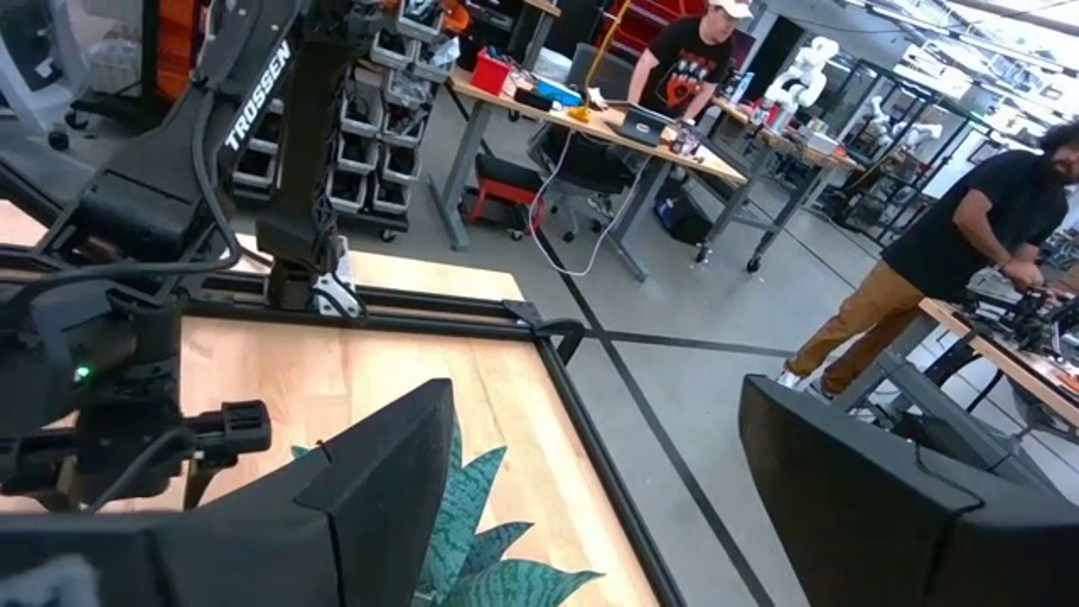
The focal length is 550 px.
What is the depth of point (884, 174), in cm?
483.9
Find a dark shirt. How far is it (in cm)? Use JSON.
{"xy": [683, 69], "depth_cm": 259.8}
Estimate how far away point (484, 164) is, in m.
3.024
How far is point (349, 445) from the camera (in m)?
0.075
